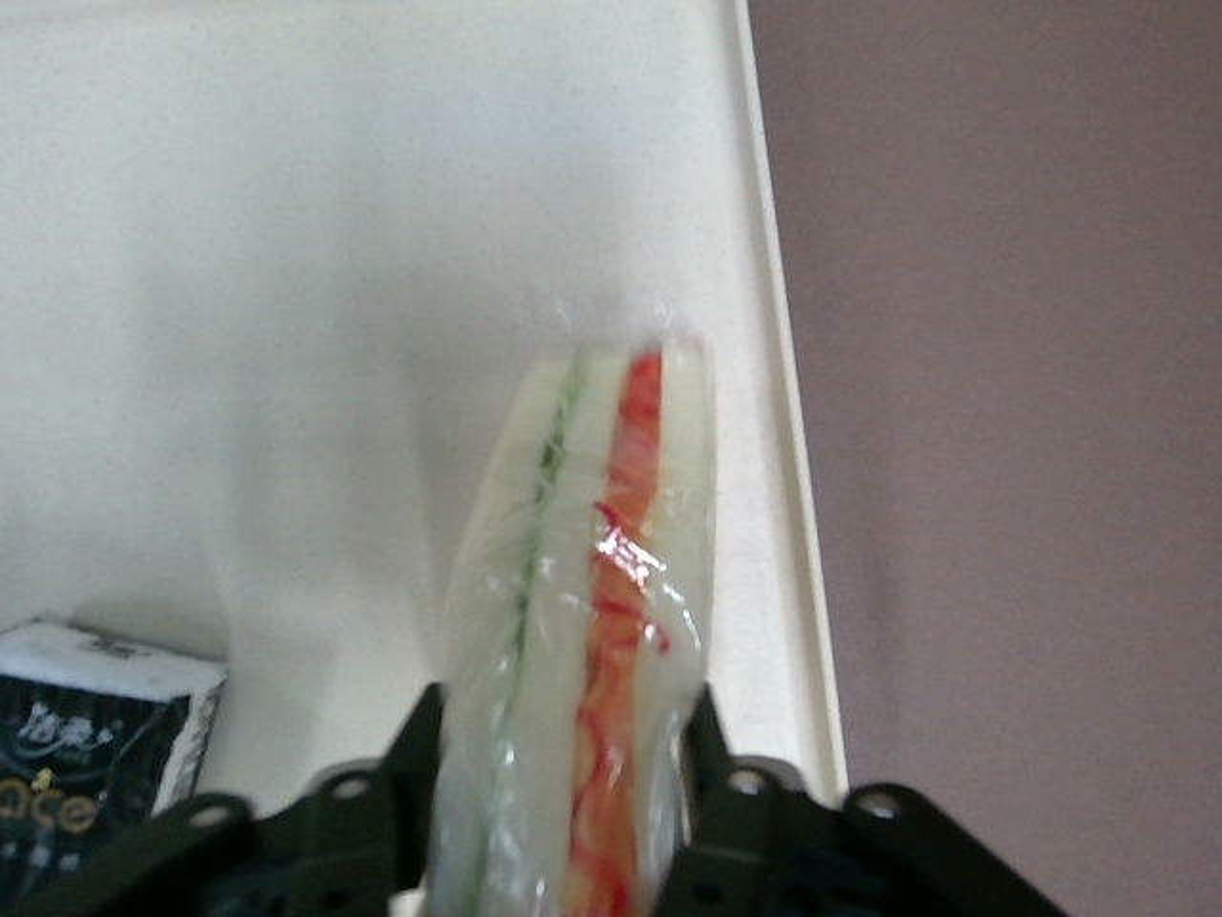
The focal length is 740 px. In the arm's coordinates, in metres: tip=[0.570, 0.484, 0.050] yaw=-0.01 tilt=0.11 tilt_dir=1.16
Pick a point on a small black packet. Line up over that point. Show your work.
Small black packet: pixel (88, 753)
Where the gripper would land: (573, 712)
Gap right in the picture ≈ -0.118 m
Gap up in the picture ≈ -0.016 m
Picture right, in the arm's axes = (cos(yaw), sin(yaw)) = (cos(-0.01), sin(-0.01)) = (1.000, -0.010)
Picture up, in the arm's axes = (-sin(yaw), cos(yaw)) = (0.010, 1.000)
Move = gap right * picture right + gap up * picture up = -0.118 * (1.000, -0.010) + (-0.016) * (0.010, 1.000) = (-0.118, -0.015) m
New position = tip + move = (0.570, 0.484) + (-0.118, -0.015) = (0.452, 0.469) m
Length of the move = sqrt((-0.118)^2 + (-0.015)^2) = 0.119 m
Lined up before the move (within 0.02 m)? 0.119 >= 0.02, so no
